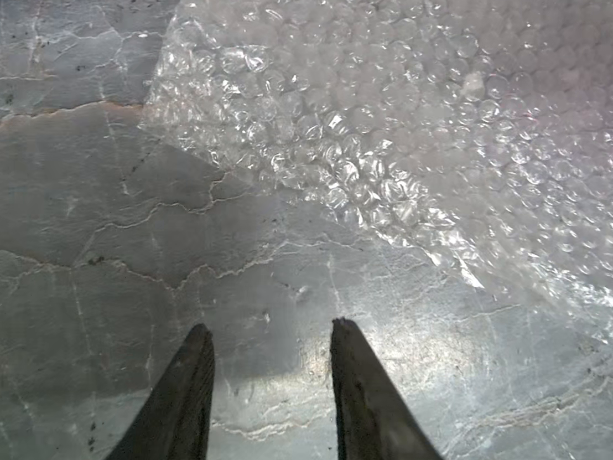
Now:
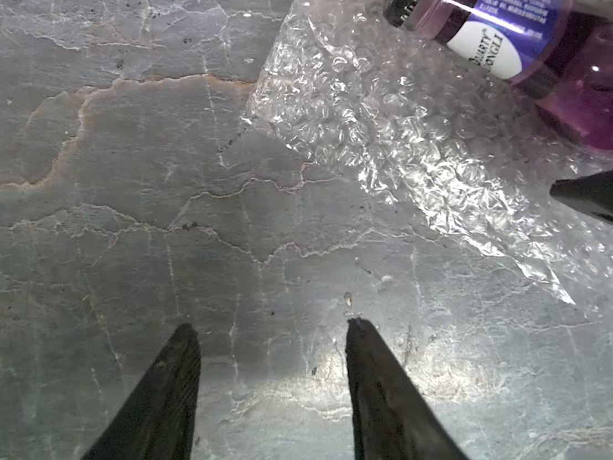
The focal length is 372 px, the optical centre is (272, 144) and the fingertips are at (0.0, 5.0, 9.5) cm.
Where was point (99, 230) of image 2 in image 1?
out of view
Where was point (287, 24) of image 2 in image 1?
[174, 27]
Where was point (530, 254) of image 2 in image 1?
[435, 242]
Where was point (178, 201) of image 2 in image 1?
[82, 236]
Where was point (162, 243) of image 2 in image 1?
[67, 282]
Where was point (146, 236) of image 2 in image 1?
[50, 276]
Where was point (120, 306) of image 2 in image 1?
[27, 353]
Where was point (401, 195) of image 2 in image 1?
[306, 194]
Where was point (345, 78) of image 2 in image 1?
[238, 79]
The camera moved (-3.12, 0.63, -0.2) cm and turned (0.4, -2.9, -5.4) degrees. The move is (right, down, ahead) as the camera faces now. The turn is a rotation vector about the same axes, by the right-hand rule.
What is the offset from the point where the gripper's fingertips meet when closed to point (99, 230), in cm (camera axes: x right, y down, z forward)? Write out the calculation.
Match in image 1: out of view, so can't triangulate
Depth ≈ 14.4 cm
Right of the camera ≈ -6.7 cm
Down from the camera ≈ 3.1 cm
From the fingertips = (right, down, depth) - fingertips = (-6.7, 3.1, 14.4) - (0.0, 5.0, 9.5) = (-6.7, -1.9, 4.9) cm
Between the fingers? no
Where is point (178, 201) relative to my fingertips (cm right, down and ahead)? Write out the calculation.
Match in image 1: (82, 236)
Lens distortion: small
Without the rotation = (82, 236) rotated by (-0.4, 2.9, 5.4) degrees = (97, 219)
Parallax in x = 97 - 178 = -81 px
Pixels from centre = 97 - 272 = -175 px
Depth = (focal length · move right - pixels from centre · move ahead) / parallax = (372 · (-3.12) - (-175) · (-0.2)) / (-81) = (-1160.64 - 35) / (-81) = -1195.64 / (-81) = 14.8 cm
Right of the camera ≈ -3.7 cm
Down from the camera ≈ 2.1 cm
From the fingertips = (right, down, depth) - fingertips = (-3.7, 2.1, 14.8) - (0.0, 5.0, 9.5) = (-3.7, -2.9, 5.3) cm
Between the fingers? no
